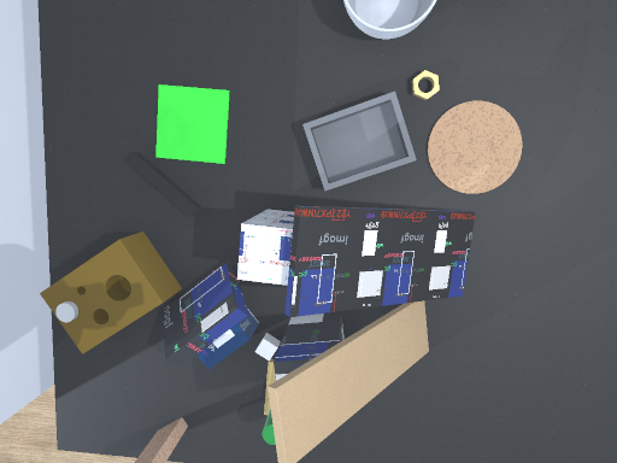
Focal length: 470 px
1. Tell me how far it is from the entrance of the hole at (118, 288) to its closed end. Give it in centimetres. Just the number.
3.2
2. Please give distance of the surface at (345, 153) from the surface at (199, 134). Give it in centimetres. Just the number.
16.7
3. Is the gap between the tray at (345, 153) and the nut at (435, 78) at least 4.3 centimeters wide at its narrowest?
no
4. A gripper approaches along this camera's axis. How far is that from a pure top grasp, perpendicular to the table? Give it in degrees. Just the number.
10
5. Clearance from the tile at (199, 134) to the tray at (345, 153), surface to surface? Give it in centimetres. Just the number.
8.8
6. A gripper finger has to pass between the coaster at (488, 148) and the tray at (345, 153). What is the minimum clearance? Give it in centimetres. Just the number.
1.7
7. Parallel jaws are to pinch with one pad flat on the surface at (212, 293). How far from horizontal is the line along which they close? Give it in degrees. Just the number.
35
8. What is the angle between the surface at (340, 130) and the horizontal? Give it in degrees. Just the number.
0
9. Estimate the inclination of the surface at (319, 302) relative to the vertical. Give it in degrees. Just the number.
52
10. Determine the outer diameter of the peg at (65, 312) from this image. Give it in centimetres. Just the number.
2.2
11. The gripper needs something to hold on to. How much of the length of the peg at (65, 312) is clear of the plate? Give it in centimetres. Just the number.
0.7
